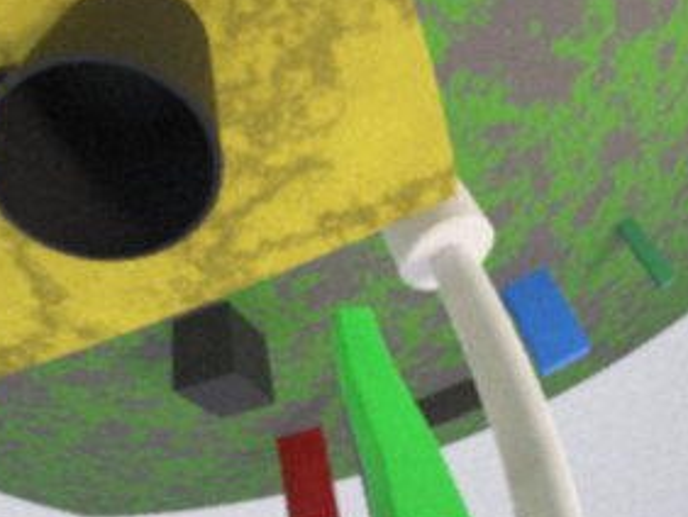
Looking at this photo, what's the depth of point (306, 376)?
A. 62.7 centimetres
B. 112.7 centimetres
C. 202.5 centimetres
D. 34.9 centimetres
C
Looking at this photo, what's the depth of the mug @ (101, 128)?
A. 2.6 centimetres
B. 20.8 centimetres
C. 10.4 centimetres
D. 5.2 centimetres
B
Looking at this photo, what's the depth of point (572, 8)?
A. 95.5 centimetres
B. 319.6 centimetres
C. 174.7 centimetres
A
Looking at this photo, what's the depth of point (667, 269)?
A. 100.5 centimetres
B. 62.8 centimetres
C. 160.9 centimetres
C
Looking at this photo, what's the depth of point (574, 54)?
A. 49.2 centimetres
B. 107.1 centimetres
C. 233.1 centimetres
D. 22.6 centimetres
B
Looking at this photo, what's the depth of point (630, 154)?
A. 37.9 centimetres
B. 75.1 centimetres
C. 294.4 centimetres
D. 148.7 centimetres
D
